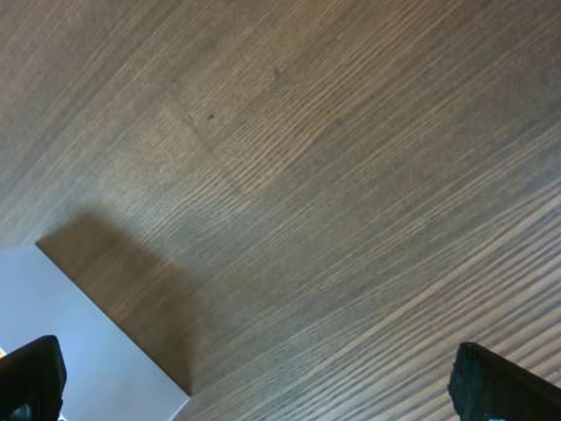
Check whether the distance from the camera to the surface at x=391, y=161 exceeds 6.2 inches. Yes.
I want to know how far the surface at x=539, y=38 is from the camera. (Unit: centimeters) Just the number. 23.7
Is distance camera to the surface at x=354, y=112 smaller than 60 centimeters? Yes.
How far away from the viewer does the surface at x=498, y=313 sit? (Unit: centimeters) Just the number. 25.2
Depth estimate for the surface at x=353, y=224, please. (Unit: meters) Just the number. 0.270
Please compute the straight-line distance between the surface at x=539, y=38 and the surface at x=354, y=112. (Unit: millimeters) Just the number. 112
